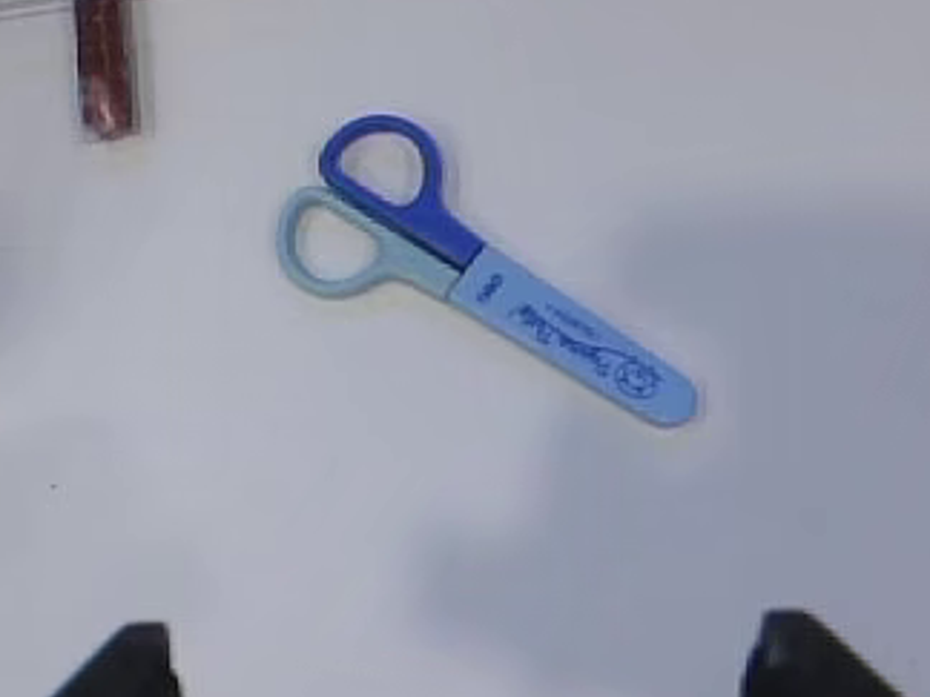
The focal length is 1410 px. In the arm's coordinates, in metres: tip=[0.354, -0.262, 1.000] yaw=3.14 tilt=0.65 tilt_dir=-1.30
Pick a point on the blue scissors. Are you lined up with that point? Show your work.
Blue scissors: pixel (489, 273)
Where the gripper would land if lowered straight down: (624, 642)
Gap right in the picture ~ -0.031 m
Gap up in the picture ~ 0.093 m
Picture right, in the arm's axes = (cos(yaw), sin(yaw)) = (cos(3.14), sin(3.14)) = (-1.000, 0.002)
Picture up, in the arm's axes = (-sin(yaw), cos(yaw)) = (-0.002, -1.000)
Move = gap right * picture right + gap up * picture up = -0.031 * (-1.000, 0.002) + 0.093 * (-0.002, -1.000) = (0.031, -0.093) m
Goal = tip + move = (0.354, -0.262) + (0.031, -0.093) = (0.385, -0.355) m
Distance to move = sqrt(0.031**2 + (-0.093)**2) = 0.098 m
Lined up (within 0.02 m)? 0.098 >= 0.02, so no
